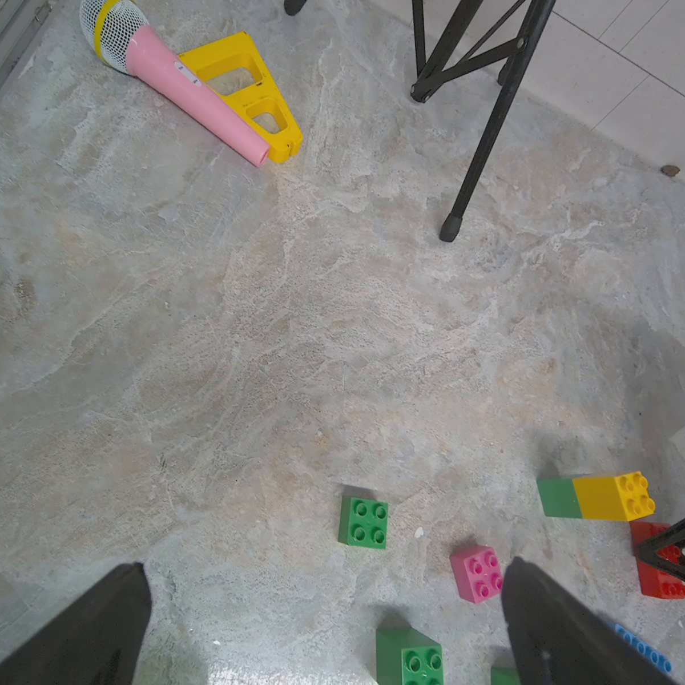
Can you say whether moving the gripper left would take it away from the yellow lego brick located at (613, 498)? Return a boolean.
true
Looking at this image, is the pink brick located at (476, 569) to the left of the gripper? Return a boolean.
false
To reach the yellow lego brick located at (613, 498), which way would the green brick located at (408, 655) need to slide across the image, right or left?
right
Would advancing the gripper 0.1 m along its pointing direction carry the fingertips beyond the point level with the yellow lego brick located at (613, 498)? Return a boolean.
false
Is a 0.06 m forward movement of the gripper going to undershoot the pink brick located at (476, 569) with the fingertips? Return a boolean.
true
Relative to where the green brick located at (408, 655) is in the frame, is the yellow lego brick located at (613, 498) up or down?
up
